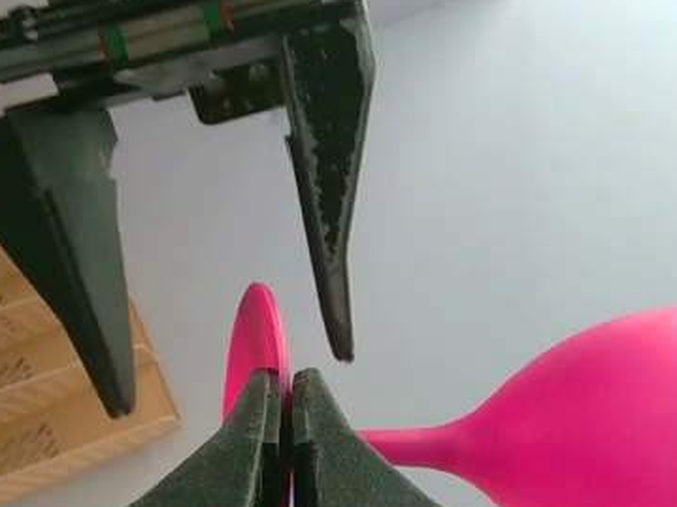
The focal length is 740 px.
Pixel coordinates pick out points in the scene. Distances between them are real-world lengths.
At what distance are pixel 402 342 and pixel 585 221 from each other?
265 millimetres

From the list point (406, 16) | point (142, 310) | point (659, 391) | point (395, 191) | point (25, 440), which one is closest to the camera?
point (659, 391)

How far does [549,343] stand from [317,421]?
2.595ft

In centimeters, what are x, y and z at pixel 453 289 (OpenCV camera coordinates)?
(13.4, 4.3, 87.8)

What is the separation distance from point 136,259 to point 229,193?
13.7cm

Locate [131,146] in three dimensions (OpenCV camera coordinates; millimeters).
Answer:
(-257, -133, 913)

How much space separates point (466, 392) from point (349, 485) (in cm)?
77.8

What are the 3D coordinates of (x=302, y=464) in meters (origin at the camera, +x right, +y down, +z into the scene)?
(-0.005, 0.027, 0.094)

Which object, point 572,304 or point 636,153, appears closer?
point 572,304

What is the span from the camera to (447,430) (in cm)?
18.0

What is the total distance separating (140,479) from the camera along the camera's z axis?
785mm

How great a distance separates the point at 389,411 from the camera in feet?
2.72

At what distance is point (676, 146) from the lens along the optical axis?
933 mm

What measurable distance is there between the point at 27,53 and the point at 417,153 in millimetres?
780

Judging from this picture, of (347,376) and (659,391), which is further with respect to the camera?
(347,376)

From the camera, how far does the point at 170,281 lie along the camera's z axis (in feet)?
2.83

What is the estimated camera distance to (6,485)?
0.68 meters

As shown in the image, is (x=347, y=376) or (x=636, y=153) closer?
(x=347, y=376)

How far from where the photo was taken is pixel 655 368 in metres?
0.17

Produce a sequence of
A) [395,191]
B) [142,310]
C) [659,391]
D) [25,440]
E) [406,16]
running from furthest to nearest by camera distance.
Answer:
[406,16], [395,191], [142,310], [25,440], [659,391]

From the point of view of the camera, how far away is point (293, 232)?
89.1cm

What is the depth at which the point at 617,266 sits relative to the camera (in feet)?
2.90

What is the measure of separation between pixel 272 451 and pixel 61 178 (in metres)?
0.11
